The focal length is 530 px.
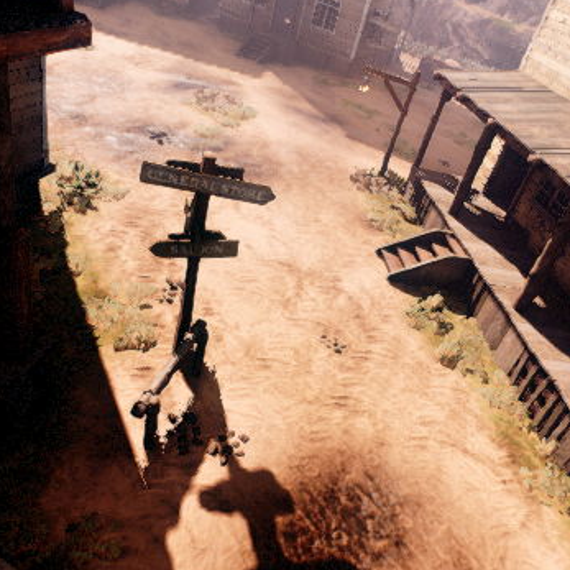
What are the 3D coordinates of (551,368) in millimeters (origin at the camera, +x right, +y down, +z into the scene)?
(4567, 1446, 8765)

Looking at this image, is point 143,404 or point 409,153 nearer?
point 143,404

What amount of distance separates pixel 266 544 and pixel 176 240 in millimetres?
3990

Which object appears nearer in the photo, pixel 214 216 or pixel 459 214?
pixel 214 216

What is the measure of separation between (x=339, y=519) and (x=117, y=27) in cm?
2470

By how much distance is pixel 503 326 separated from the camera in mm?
10251

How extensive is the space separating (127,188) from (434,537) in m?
9.89

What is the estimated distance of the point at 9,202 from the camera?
539cm

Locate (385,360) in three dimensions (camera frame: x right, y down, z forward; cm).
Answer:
(186, 141, 958)

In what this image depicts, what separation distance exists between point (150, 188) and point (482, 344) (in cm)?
840

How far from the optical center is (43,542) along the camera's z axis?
572 centimetres

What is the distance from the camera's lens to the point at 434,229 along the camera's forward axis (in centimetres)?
1262

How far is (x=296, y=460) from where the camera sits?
288 inches

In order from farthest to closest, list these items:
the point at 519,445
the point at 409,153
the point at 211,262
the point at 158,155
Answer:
the point at 409,153 → the point at 158,155 → the point at 211,262 → the point at 519,445

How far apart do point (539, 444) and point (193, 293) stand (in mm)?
6213

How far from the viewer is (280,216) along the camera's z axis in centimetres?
1329

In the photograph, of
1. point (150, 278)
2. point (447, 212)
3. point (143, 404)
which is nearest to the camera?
point (143, 404)

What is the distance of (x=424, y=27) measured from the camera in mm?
40946

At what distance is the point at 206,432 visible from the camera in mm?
7363

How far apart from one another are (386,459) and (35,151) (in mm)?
8231

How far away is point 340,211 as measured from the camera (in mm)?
14396

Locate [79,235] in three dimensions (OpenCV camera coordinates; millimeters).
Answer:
(-4013, -950, 10560)
